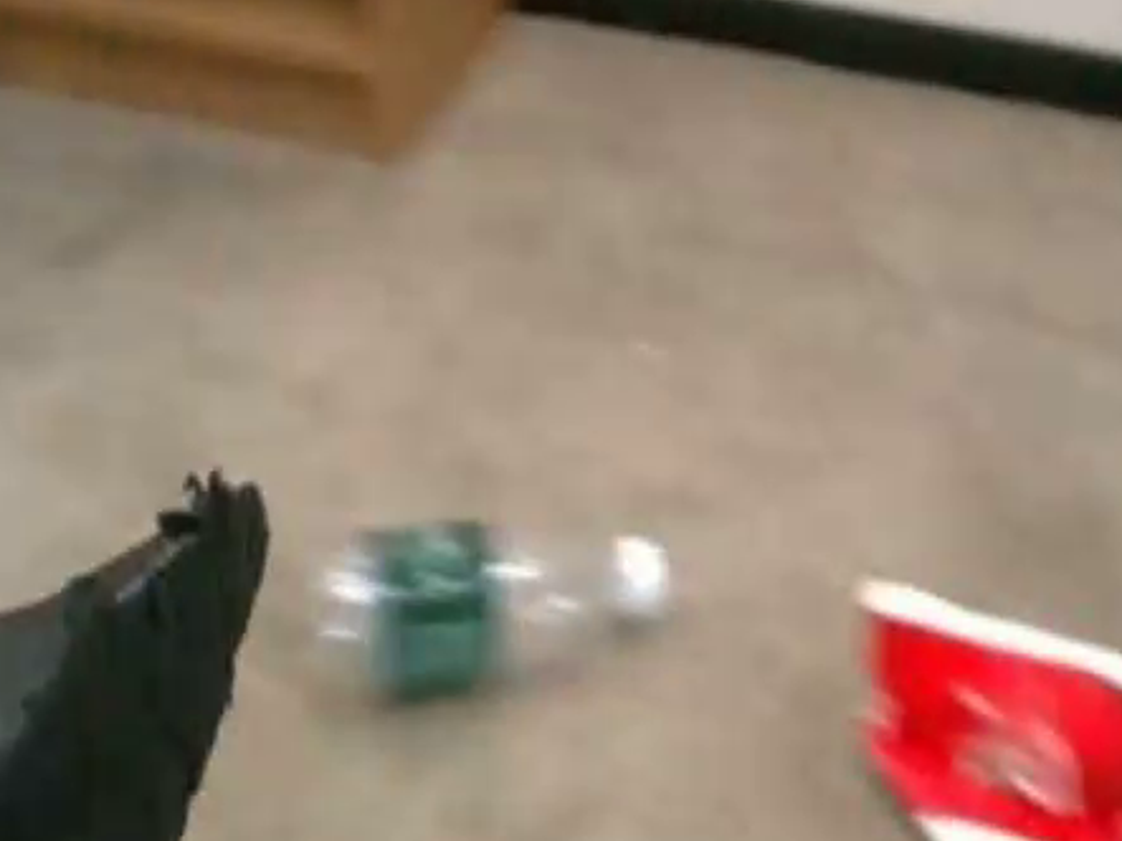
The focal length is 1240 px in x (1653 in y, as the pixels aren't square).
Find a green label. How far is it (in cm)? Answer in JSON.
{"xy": [436, 637], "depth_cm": 58.9}
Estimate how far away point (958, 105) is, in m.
1.188
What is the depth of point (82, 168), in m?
0.965
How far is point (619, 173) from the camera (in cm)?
103.3
